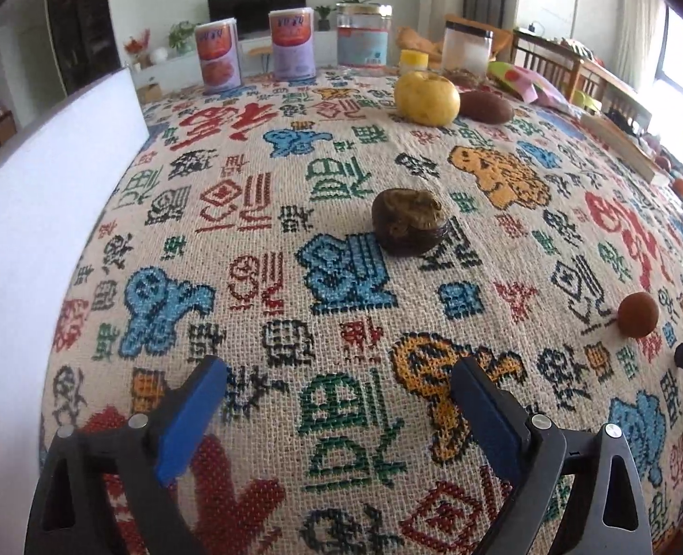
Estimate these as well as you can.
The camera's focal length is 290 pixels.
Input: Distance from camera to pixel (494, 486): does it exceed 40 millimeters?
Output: Yes
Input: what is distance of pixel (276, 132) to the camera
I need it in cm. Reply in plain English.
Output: In this image, the depth of pixel (276, 132) is roughly 24.2 centimeters.
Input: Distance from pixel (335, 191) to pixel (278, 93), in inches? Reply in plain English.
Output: Pixel (278, 93) and pixel (335, 191) are 9.7 inches apart.
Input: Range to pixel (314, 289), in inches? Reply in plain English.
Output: Seen from the camera, pixel (314, 289) lies at a depth of 5.4 inches.
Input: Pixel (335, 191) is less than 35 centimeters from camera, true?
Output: Yes
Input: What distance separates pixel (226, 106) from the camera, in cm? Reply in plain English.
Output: From the viewpoint of this photo, pixel (226, 106) is 30.5 centimeters away.
